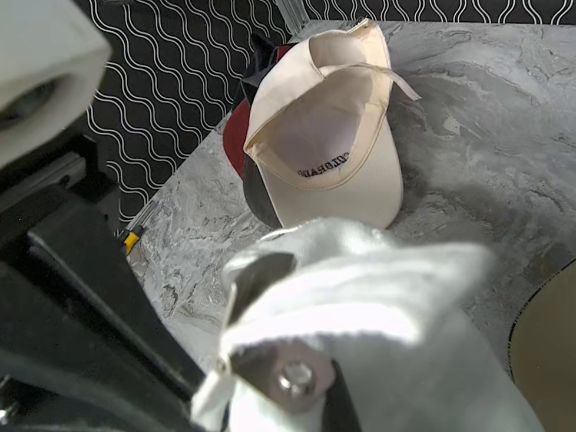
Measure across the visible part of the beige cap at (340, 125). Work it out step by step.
Physical size ≈ 18.1 cm
Edges: (250, 111), (390, 134)
Size in pixels = √((390 - 250)² + (134 - 111)²) = 142 px
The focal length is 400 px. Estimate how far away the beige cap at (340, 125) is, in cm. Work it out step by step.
Depth = focal length × physical size / size in pixels = 400 × 18.1 / 142 = 51.0 cm
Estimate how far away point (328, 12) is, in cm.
94.7
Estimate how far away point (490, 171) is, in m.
0.494
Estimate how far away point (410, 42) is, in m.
0.734
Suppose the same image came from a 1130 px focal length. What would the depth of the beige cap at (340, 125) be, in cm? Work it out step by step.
Depth = focal length × physical size / size in pixels = 1130 × 18.1 / 142 = 144.0 cm
